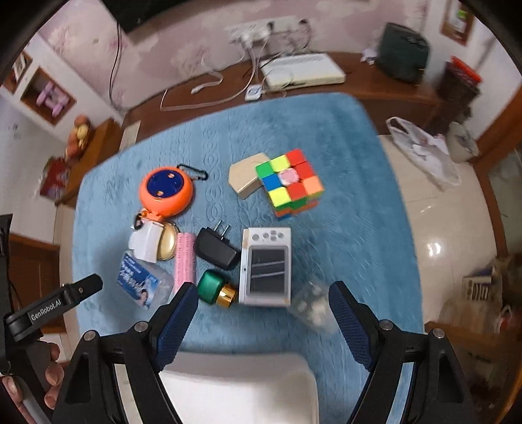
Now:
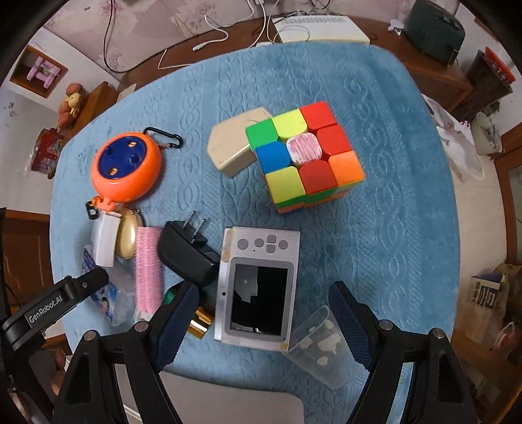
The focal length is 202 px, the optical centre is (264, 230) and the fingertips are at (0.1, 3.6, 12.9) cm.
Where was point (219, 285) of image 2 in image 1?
[242, 264]
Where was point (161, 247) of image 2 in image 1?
[197, 245]
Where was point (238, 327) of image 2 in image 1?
[255, 291]
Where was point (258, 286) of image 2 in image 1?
[267, 263]
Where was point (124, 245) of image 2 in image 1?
[164, 248]
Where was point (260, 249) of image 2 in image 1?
[266, 239]
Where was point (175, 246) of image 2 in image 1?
[209, 242]
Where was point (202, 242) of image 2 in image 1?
[227, 240]
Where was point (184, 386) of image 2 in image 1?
[207, 363]
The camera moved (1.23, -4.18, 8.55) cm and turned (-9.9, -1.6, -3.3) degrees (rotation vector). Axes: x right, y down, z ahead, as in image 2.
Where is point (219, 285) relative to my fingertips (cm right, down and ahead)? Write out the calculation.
In image 1: (242, 264)
Lens distortion: small
With the camera's turn undone = (242, 264) rotated by (9.9, 1.6, 3.3) degrees = (247, 228)
Disparity in y = 228 − 285 = -57 px
Pixels from centre = 228 − 230 = -2 px
Depth = (focal length × move down − pixels from centre × move ahead) ÷ disparity = (202 × (-4.18) − (-2) × 8.55) ÷ (-57) = (-844.36 − (-17.1)) ÷ (-57) = -827.26 ÷ (-57) = 14.5 cm
Right of the camera ≈ -3.4 cm
Down from the camera ≈ 4.2 cm
Offset = (right, down, depth) − fingertips = (-3.4, 4.2, 14.5) − (0.1, 3.6, 12.9) = (-3.5, 0.6, 1.6) cm
Between the fingers? maybe
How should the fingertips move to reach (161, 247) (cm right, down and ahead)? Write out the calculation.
In image 1: (197, 245)
Lens distortion: too large to triangulate
Depth ≈ 15.4 cm
Right of the camera ≈ -8.7 cm
Down from the camera ≈ 1.4 cm
Offset = (right, down, depth) − fingertips = (-8.7, 1.4, 15.4) − (0.1, 3.6, 12.9) = (-8.8, -2.2, 2.5) cm
Between the fingers? no
